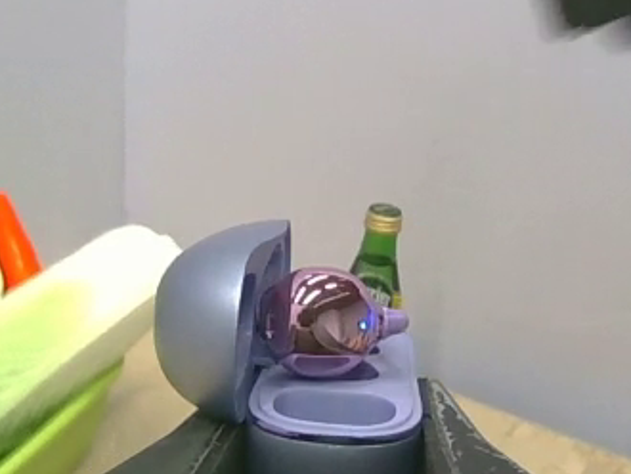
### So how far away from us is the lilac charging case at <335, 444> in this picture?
about 10.4 centimeters

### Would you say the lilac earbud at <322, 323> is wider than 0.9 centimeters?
yes

